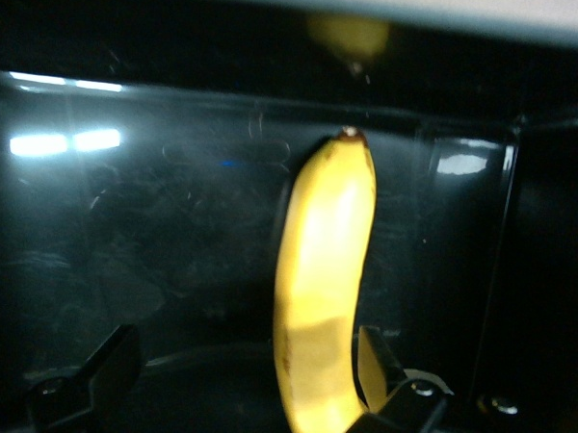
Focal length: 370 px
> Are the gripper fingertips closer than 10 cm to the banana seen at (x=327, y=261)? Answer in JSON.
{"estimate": true}
